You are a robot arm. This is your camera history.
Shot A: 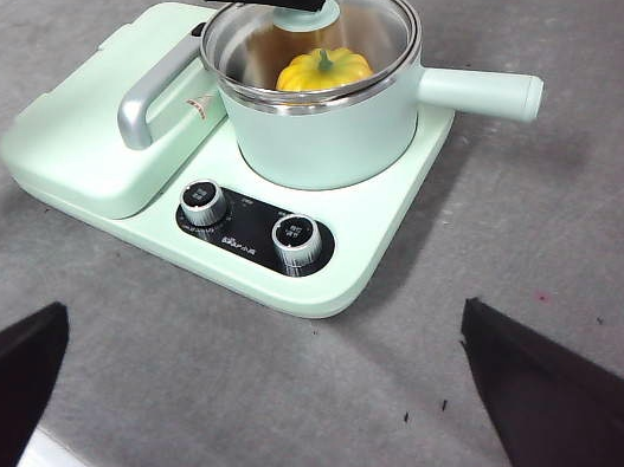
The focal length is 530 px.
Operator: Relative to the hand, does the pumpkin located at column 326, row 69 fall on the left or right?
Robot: right
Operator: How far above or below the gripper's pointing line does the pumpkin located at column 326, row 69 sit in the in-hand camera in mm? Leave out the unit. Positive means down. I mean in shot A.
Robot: -8
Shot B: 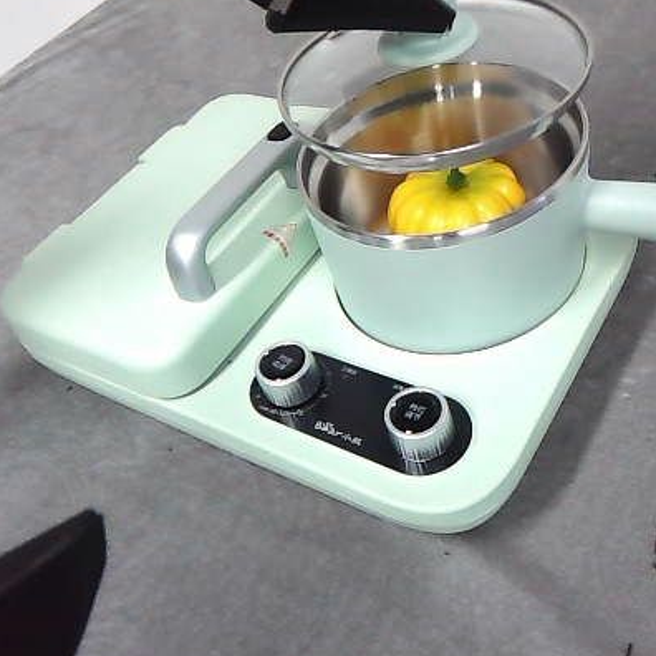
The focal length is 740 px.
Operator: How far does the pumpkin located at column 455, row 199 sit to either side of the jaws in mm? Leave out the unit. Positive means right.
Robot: +43
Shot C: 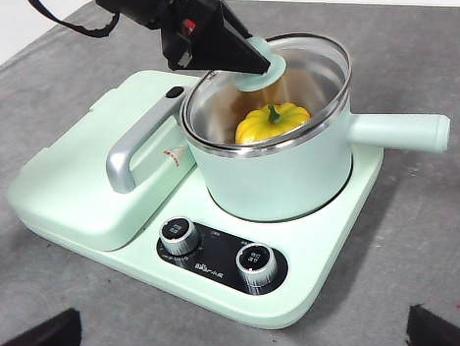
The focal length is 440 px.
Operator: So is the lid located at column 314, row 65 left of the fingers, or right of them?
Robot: right
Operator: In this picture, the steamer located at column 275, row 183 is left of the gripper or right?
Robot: right
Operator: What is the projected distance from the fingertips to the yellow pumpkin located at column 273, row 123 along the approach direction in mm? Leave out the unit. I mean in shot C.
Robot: 333
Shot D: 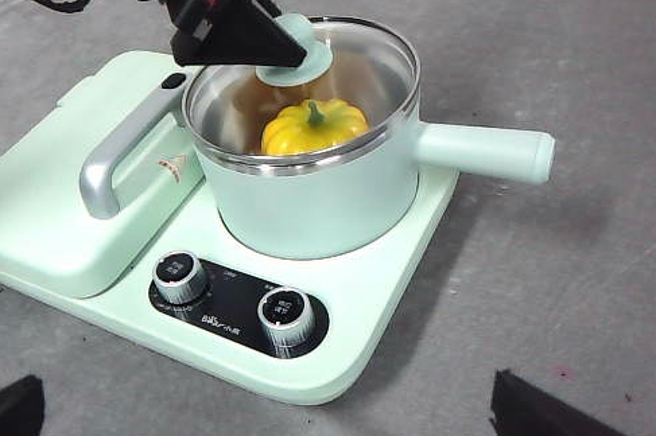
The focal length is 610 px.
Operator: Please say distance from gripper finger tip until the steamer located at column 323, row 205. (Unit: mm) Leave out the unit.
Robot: 267
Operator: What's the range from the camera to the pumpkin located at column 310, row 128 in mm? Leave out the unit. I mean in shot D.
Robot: 434
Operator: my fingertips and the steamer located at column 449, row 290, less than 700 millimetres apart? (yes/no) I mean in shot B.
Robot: yes
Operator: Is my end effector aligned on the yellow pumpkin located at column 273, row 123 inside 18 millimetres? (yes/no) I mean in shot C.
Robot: no
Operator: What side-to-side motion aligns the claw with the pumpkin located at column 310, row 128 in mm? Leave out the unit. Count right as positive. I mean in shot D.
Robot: +31
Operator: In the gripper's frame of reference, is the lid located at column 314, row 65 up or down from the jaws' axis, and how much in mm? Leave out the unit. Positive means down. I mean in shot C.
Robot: -53
